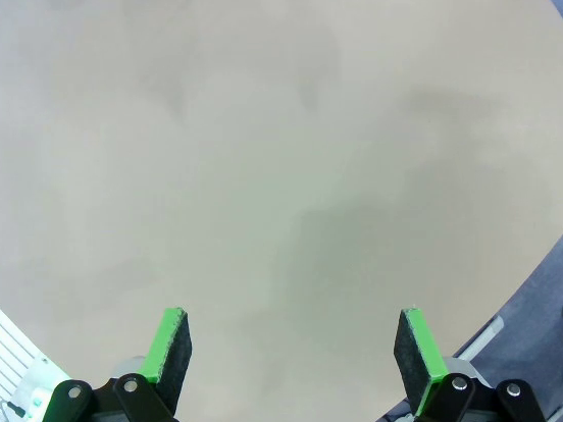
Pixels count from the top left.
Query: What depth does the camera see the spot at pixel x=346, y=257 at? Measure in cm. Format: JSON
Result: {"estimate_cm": 29.4}
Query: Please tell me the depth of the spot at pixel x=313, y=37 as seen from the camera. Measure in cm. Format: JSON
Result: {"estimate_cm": 26.2}
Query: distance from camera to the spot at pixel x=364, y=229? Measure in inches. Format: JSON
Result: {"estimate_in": 11.5}
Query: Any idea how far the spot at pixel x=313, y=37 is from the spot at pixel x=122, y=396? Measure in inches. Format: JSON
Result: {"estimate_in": 10.4}
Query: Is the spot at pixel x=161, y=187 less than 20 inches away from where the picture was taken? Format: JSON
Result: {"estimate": true}
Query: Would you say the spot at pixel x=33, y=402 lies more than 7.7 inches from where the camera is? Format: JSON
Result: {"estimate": true}
